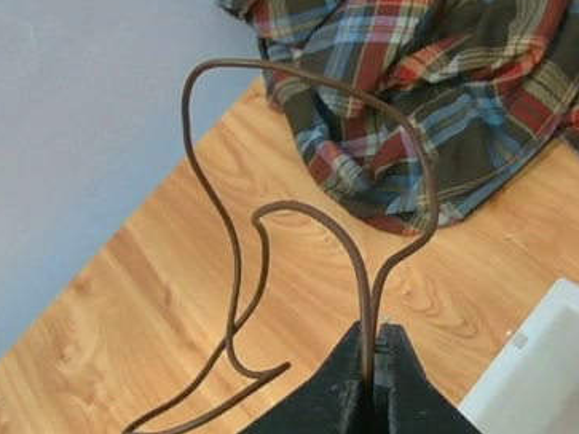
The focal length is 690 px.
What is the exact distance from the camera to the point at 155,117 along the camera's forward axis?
65.8cm

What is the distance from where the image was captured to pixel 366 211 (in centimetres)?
46.5

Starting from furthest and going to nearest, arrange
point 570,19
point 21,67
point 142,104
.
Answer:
point 142,104
point 21,67
point 570,19

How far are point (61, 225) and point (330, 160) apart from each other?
0.29 m

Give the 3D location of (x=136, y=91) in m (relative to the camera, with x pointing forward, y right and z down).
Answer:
(0.641, -0.131, -0.109)

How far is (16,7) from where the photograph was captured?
1.864 feet

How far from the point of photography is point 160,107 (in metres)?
0.66

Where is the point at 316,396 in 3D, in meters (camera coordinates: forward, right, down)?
(0.100, 0.004, 0.026)

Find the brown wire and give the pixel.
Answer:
(372,294)

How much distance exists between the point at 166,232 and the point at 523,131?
31.6cm

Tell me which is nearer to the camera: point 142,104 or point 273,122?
point 273,122

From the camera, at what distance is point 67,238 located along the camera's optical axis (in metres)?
0.67

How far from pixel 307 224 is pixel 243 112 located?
0.16 metres

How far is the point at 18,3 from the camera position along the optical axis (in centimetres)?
56.8

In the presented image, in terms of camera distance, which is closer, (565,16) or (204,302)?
(565,16)

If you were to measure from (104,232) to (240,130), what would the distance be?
0.17 m

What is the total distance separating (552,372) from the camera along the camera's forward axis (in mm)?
306

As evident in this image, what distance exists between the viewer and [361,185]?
18.22 inches
